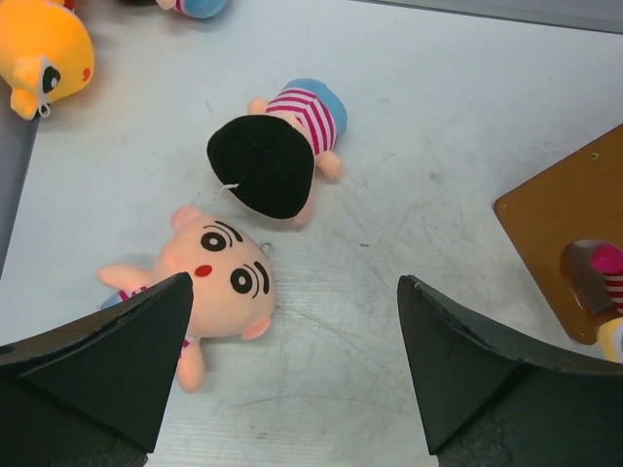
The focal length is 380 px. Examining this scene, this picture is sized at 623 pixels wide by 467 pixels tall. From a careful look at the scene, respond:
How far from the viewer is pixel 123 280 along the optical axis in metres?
0.347

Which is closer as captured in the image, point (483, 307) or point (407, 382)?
point (407, 382)

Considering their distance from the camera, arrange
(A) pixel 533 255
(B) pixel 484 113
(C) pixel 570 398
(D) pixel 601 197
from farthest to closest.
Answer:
(B) pixel 484 113 → (A) pixel 533 255 → (D) pixel 601 197 → (C) pixel 570 398

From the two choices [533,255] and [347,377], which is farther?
[533,255]

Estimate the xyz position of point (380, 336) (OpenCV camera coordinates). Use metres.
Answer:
(0.078, 0.109, 0.424)

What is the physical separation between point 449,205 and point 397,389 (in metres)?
0.225

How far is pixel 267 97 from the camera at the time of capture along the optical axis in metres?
0.483

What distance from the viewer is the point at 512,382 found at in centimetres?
6.7

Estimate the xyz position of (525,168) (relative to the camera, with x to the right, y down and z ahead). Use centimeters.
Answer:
(28.1, -9.0, 49.4)

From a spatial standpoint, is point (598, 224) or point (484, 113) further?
point (484, 113)

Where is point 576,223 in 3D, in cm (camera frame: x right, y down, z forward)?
(26.1, -1.4, 36.9)

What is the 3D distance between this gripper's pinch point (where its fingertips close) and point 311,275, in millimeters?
285

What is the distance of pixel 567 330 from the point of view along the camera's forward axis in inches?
17.35

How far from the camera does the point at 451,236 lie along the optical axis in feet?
1.512

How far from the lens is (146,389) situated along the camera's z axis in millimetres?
109

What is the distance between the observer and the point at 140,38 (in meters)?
0.485

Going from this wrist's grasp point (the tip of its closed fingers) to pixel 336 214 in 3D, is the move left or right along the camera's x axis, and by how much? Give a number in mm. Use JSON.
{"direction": "right", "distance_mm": 37}

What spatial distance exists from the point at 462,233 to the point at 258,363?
11.17 inches

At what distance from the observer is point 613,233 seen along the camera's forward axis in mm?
338

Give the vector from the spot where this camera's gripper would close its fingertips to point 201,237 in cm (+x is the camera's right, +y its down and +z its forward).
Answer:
(-9.1, -1.7, 19.2)

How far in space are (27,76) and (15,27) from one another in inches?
2.02

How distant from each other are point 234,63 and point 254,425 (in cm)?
43.0

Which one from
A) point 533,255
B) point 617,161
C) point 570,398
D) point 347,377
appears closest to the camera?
point 570,398

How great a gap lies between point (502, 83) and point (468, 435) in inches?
22.03

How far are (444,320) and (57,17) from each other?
479 mm

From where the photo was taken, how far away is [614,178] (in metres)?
0.317

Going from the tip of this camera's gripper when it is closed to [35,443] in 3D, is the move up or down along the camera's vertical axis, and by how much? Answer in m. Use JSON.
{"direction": "down", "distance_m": 0.020}
